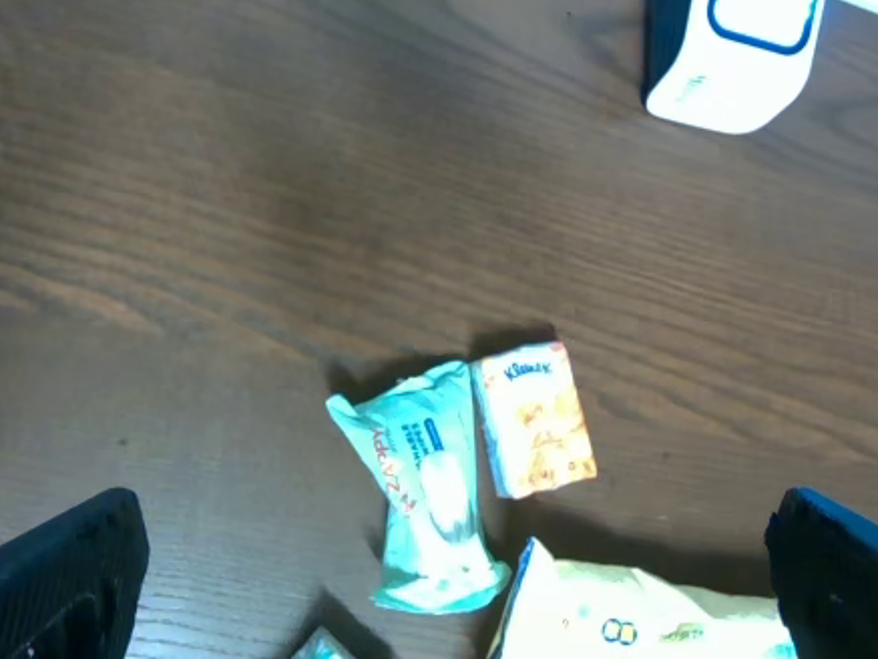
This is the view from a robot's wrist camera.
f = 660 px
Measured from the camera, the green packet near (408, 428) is 0.32 metres away.
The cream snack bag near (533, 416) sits 0.25 metres from the gripper's fingertips.
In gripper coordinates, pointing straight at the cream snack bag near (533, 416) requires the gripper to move down.
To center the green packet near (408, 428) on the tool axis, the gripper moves 0.02 metres to the left and 0.12 metres down.
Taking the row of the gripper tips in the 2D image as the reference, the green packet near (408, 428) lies above it.
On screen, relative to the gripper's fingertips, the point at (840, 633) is lower.
